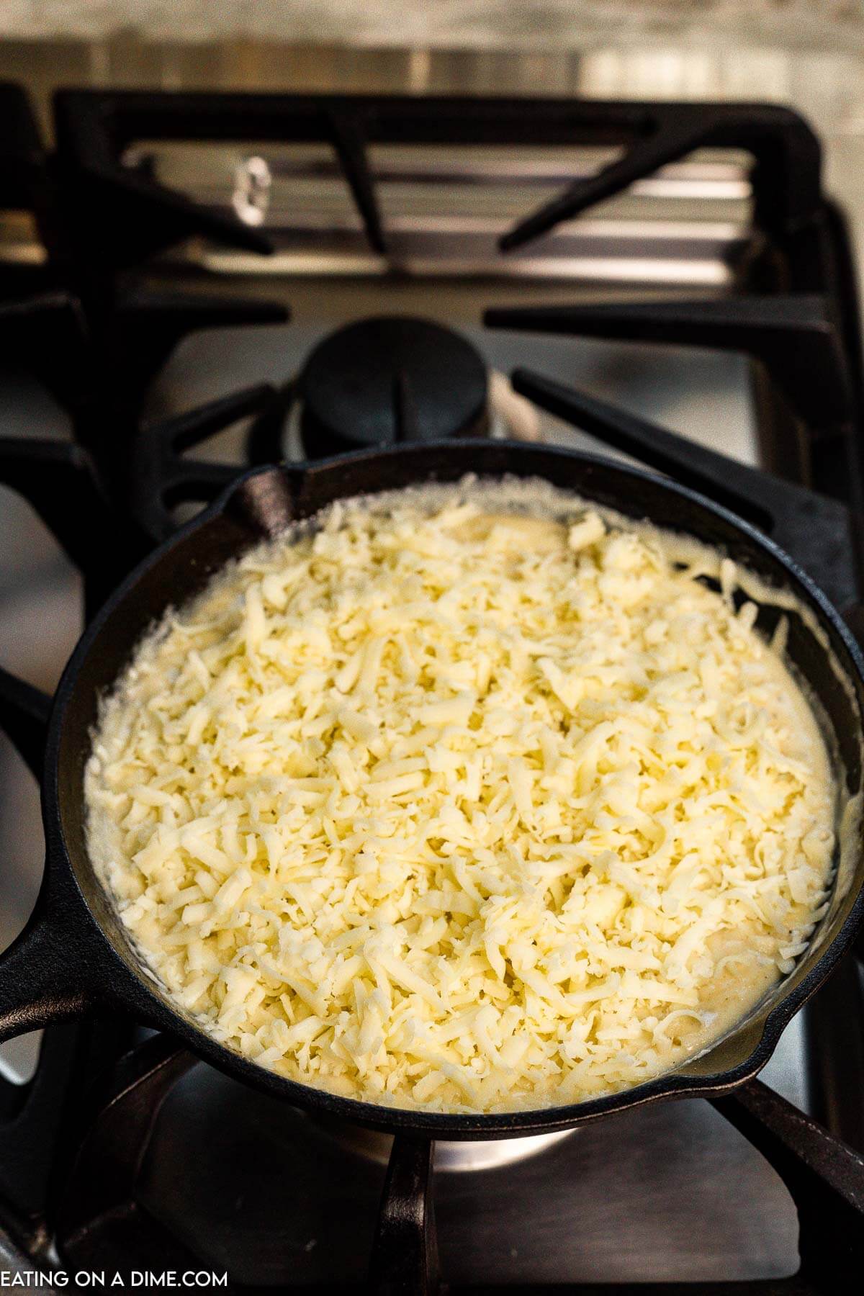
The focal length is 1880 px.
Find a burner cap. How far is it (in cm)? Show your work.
Pixel: (392, 387)
Edge pixels: (301, 398), (486, 375)
Apparent size = √((486 - 301)² + (398 - 375)²) = 186 px
Actual size ≈ 7.3 cm
Depth = focal length × actual size / apparent size = 1880 × 7.3 / 186 = 73.8 cm
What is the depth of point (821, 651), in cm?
64.1
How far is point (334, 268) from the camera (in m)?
0.864
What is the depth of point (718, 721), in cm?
62.9
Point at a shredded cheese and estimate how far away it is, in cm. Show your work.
Pixel: (464, 803)
Edge pixels: (86, 788), (831, 824)
Apparent size = √((831 - 86)² + (824 - 788)²) = 746 px
Actual size ≈ 24.0 cm
Depth = focal length × actual size / apparent size = 1880 × 24.0 / 746 = 60.5 cm
